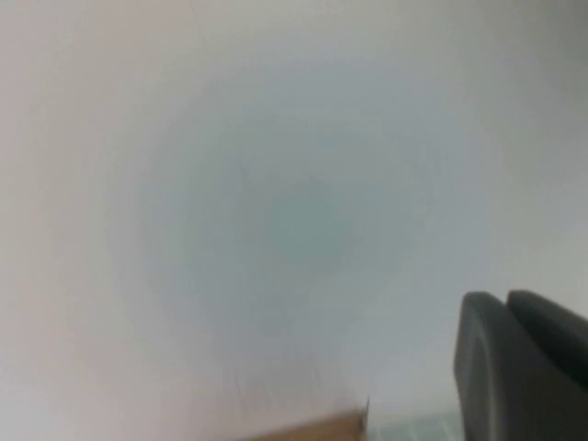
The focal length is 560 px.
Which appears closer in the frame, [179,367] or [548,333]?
[548,333]

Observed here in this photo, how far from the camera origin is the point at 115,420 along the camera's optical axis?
66.2 cm

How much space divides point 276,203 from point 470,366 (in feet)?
1.700

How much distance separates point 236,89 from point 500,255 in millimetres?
384

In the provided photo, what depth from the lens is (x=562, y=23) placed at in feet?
2.068

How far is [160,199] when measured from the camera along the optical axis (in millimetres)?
599

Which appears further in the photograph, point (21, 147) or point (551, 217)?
point (551, 217)

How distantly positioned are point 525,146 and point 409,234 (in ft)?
0.562

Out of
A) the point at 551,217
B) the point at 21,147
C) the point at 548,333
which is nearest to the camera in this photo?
the point at 548,333

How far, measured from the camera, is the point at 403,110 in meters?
0.622

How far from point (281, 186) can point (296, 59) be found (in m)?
0.135

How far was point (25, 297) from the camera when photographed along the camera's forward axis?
1.970 ft

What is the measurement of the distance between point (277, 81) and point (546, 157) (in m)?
0.338

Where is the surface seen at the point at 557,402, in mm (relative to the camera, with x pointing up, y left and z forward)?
(-23, -36, 76)

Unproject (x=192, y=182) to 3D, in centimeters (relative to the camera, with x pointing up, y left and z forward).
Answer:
(5.3, 10.7, 59.9)

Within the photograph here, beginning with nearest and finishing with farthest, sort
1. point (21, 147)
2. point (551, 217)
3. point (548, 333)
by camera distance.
point (548, 333) < point (21, 147) < point (551, 217)

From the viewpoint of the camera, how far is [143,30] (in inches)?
21.61

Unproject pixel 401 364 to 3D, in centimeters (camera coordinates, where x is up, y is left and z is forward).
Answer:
(-17.1, -14.2, 72.0)

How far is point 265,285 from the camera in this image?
0.650 metres

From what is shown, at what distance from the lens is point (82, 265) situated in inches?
23.71

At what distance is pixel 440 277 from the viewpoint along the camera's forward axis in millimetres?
693

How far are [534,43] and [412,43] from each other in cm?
14.5
